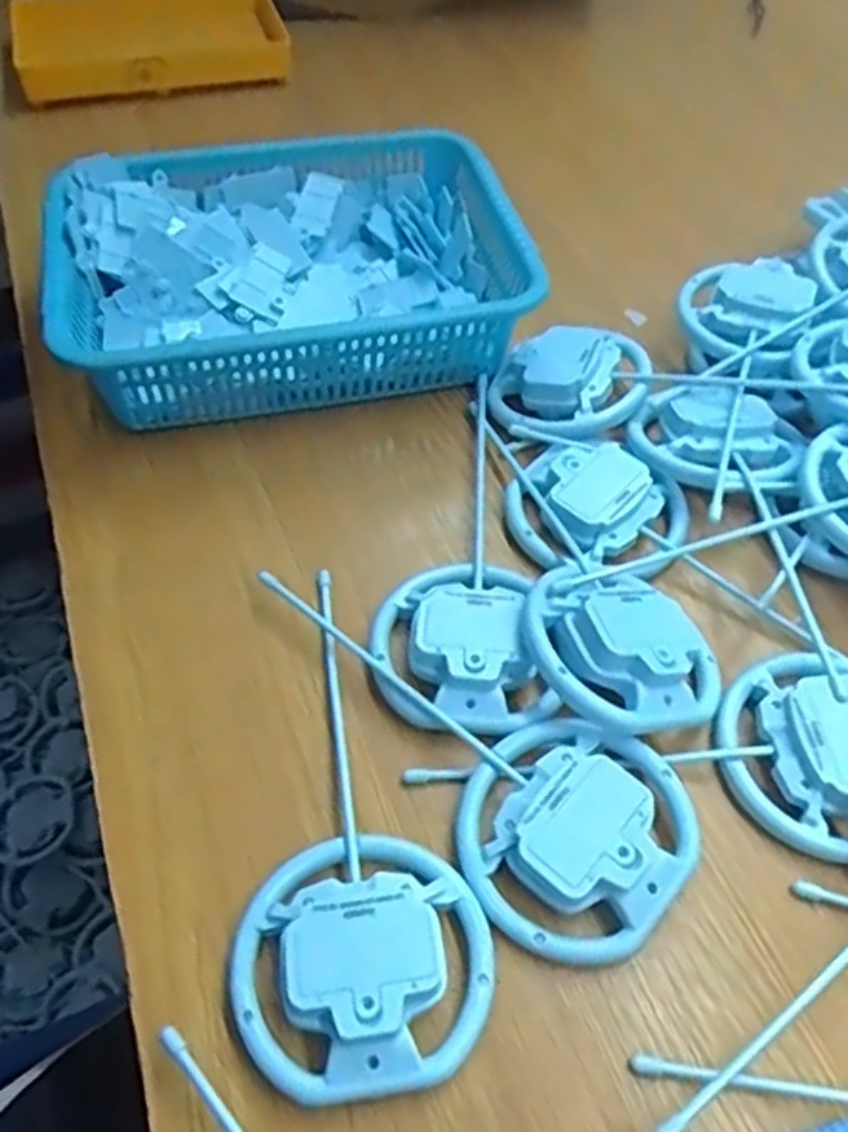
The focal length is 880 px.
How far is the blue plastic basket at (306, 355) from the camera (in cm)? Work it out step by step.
Edges: (41, 323), (546, 266)
Real span ~ 33.7 cm
Apparent span = sqrt((546 - 41)**2 + (323 - 266)**2) = 508 px
Depth = focal length * real span / apparent span = 880 * 33.7 / 508 = 58.4 cm
